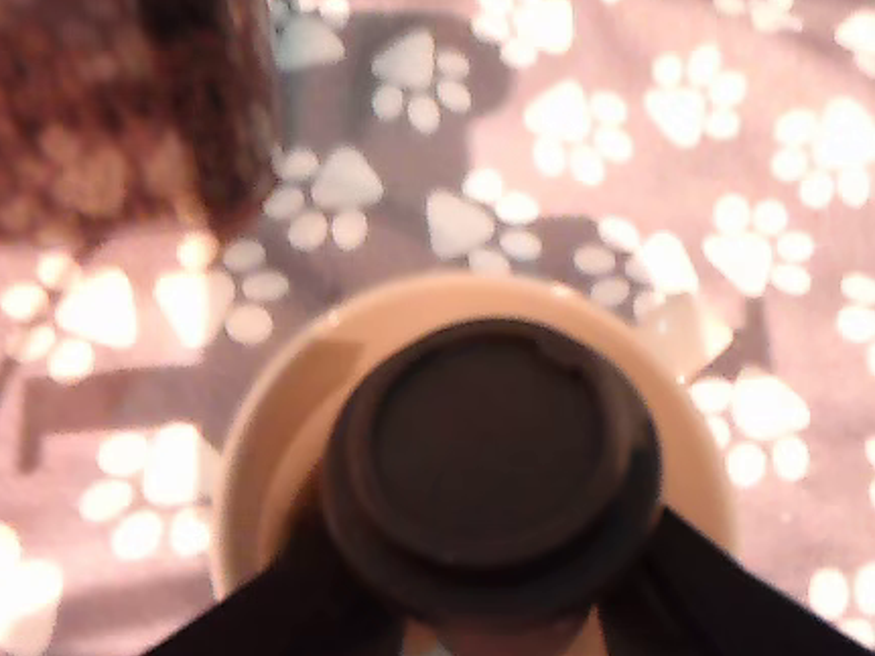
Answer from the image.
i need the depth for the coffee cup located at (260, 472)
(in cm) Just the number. 15.3
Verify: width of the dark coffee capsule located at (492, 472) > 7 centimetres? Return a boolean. false
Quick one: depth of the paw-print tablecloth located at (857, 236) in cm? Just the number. 26.1
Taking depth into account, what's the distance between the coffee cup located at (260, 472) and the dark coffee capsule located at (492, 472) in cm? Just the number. 7.7
